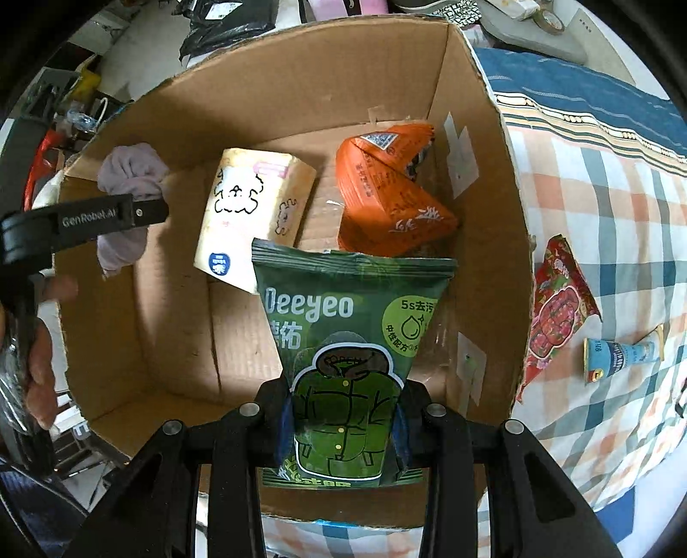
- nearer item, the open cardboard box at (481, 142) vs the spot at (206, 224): open cardboard box at (481, 142)
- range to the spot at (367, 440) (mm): 86
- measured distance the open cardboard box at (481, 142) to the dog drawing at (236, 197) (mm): 148
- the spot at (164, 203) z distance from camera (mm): 164
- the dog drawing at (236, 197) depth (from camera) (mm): 158
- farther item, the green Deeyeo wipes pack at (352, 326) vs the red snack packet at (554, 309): red snack packet
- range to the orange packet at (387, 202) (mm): 136
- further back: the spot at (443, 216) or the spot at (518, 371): spot at (443, 216)
